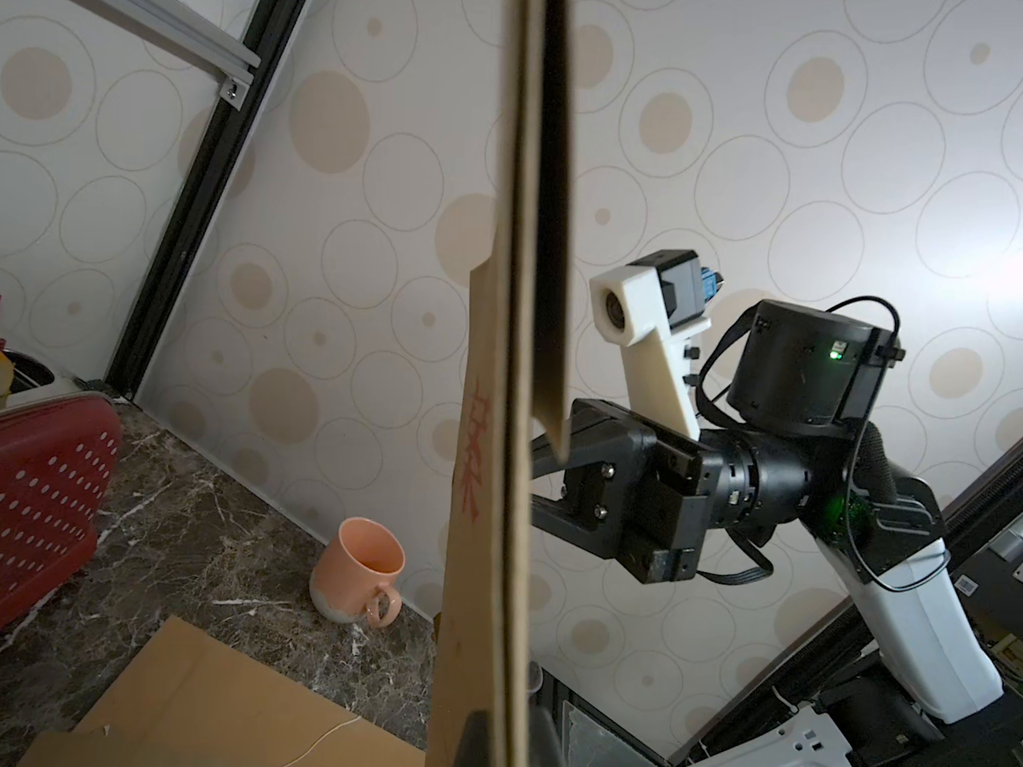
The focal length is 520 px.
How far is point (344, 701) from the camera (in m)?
0.555
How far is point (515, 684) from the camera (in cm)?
6.4
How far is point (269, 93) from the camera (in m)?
0.637
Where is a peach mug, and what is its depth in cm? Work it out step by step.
Position in the image: (354, 569)
Endpoints: (317, 564), (397, 579)
Apparent size = √((397 - 317)² + (579 - 564)²) = 81 px
Physical size ≈ 9.9 cm
Depth = focal length · physical size / apparent size = 520 · 9.9 / 81 = 63.6 cm
